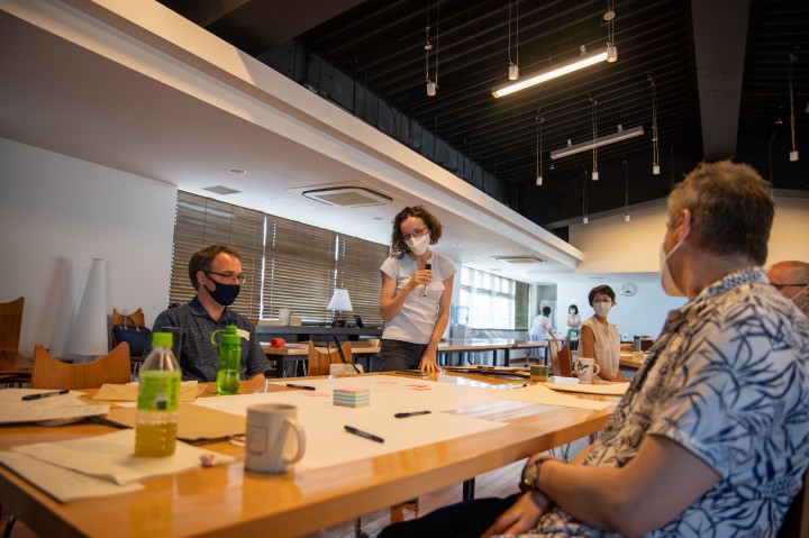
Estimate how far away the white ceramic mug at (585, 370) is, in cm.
219.1
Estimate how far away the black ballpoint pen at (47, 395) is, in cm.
119.5
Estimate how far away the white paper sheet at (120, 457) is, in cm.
76.3
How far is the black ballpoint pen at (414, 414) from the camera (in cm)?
118.8
